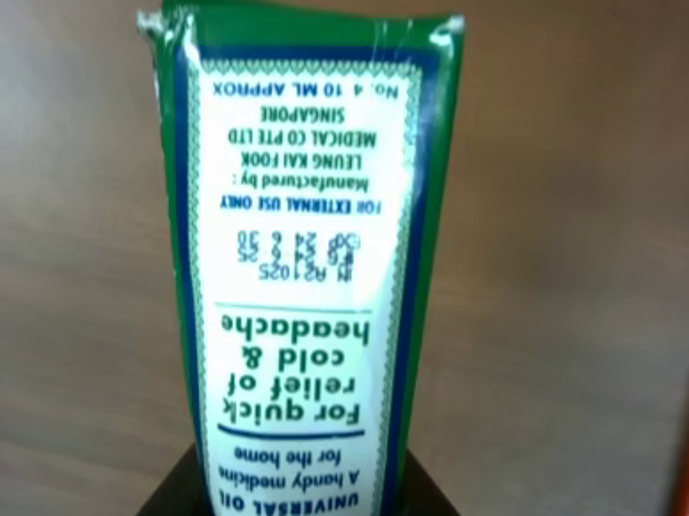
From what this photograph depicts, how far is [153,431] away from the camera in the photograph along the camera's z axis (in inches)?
8.14

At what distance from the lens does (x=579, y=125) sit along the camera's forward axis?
7.89 inches

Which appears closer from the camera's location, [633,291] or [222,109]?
[222,109]

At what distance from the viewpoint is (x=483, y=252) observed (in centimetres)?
20.4

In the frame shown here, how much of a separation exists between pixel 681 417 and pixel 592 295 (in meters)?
0.05

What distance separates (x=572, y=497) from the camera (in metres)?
0.21

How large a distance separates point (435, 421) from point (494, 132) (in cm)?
10.3

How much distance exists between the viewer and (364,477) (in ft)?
0.21

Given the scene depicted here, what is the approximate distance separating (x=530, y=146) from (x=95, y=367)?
17.3cm

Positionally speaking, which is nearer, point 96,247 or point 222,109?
point 222,109

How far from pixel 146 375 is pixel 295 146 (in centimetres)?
17.4

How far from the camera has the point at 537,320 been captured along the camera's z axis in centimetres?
20.6

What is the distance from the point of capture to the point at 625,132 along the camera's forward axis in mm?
201

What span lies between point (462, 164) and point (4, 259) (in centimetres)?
16.7

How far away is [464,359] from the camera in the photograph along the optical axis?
8.15 inches

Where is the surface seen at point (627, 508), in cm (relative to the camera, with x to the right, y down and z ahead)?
(10.1, 8.9, 21.3)

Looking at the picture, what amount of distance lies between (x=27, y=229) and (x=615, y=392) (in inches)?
8.54

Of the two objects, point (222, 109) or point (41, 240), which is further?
point (41, 240)

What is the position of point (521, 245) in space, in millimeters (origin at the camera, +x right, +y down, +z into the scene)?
(60, -4, 204)

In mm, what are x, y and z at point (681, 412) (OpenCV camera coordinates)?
(117, 54, 210)

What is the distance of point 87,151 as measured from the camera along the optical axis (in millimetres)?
197
